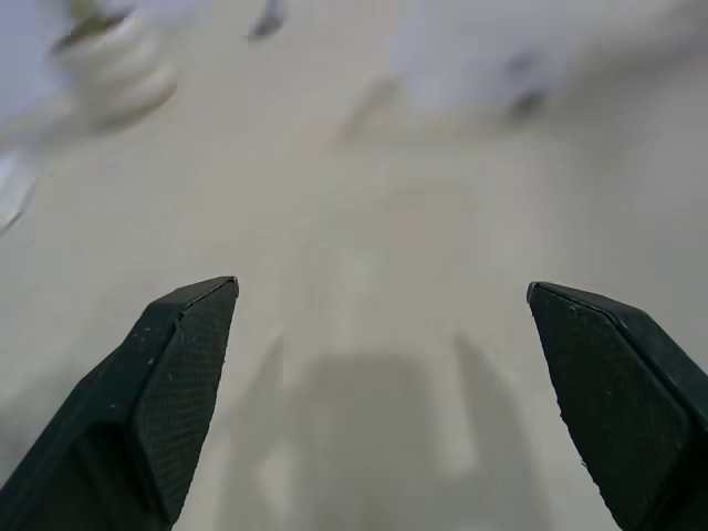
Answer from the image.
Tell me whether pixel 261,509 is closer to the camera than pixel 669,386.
No.
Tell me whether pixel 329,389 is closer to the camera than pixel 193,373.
No.
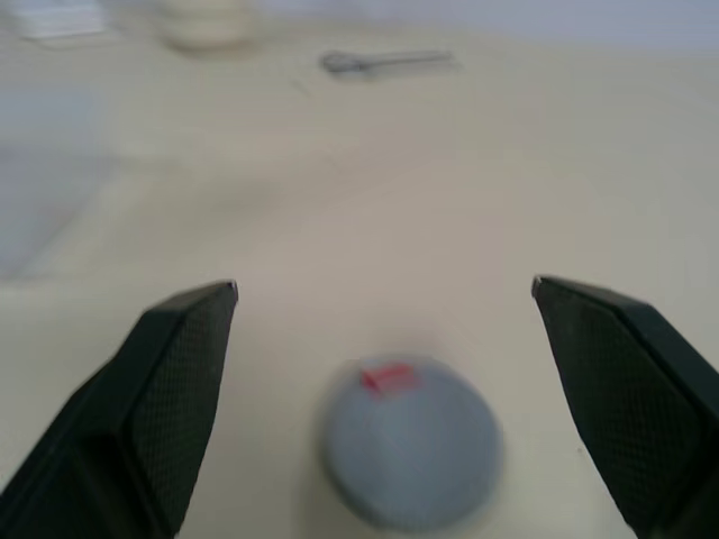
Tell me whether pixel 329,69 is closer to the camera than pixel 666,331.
No.
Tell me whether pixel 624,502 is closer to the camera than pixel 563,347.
Yes.
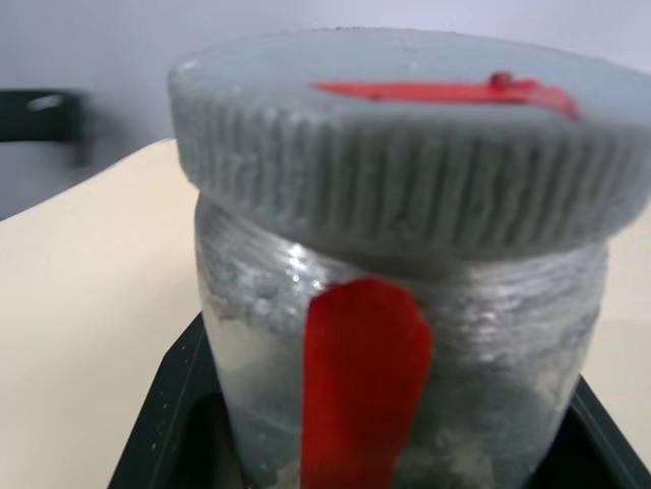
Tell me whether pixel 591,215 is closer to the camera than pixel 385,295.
No.
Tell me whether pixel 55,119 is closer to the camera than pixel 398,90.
No.
